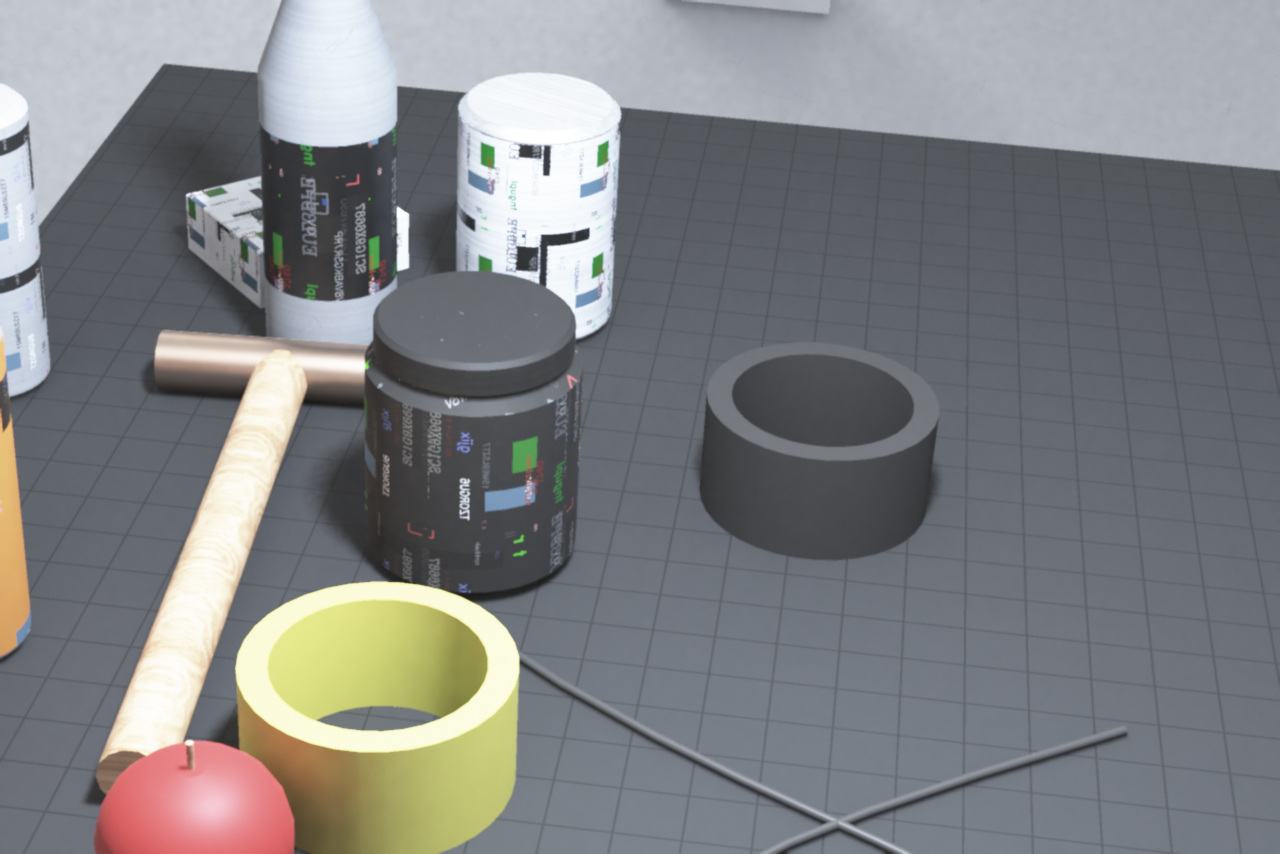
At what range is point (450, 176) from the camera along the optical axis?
127.5 cm

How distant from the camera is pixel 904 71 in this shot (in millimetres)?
3599

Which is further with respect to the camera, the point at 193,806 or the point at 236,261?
the point at 236,261

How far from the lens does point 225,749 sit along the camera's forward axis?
0.772 m

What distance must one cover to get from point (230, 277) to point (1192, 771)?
526mm

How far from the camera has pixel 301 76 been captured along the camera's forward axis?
39.91 inches

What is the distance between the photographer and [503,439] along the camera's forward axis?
904mm

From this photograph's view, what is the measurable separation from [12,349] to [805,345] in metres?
0.344

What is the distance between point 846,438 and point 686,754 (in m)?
0.227

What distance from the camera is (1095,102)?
353.4 cm

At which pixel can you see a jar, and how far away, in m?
(472, 432), 0.900 m

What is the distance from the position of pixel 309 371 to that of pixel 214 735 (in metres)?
0.232

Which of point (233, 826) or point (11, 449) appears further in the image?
point (11, 449)

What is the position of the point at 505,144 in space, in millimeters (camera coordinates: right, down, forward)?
(-60, -125, 1065)

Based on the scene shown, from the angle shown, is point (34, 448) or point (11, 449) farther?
point (34, 448)

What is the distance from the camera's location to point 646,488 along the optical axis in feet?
3.348

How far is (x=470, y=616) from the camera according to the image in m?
0.853

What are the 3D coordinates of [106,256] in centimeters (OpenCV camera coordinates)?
(-26.2, -8.4, 117.7)
